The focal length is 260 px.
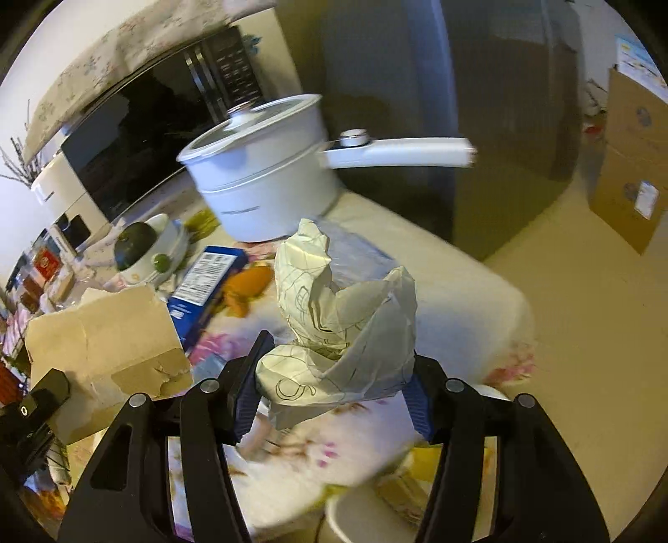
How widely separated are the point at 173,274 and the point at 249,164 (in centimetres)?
26.5

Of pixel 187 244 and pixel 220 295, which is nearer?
pixel 220 295

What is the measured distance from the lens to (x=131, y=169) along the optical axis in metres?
0.38

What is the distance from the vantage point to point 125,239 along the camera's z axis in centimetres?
36.0

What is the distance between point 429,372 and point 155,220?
548 mm

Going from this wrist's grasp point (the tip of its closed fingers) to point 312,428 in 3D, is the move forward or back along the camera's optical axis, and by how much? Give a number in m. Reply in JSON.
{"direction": "forward", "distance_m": 0.072}

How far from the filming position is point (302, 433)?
20.0cm

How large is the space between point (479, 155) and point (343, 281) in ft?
1.03

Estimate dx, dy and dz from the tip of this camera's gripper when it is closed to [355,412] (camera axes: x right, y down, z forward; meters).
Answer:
(0.018, 0.087, 0.074)

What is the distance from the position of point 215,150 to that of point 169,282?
26.9 centimetres

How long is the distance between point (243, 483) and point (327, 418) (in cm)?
11.0

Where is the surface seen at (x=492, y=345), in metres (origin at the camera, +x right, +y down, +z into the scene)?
(0.153, 0.070, 0.207)

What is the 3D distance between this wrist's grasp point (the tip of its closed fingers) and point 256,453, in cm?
13.6

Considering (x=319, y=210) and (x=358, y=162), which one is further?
(x=319, y=210)

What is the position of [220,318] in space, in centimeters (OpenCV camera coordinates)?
(-15.3, 6.2, 32.0)

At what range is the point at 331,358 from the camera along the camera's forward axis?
94 millimetres

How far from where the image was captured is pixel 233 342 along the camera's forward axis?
289mm

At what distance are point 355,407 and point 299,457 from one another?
2.73 inches

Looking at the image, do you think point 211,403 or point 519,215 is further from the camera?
point 519,215

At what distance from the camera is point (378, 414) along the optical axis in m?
0.20

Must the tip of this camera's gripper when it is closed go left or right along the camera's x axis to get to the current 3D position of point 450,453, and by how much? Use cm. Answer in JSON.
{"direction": "right", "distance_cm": 2.7}

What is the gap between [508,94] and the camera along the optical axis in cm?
28.4

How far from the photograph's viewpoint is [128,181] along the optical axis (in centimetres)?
39.4

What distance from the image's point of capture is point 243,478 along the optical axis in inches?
6.91

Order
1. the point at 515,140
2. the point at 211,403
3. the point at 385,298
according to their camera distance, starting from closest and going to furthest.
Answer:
the point at 211,403, the point at 385,298, the point at 515,140

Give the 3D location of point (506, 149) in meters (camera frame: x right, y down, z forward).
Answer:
(0.327, -0.234, 0.366)

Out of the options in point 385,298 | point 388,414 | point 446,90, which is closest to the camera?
point 385,298
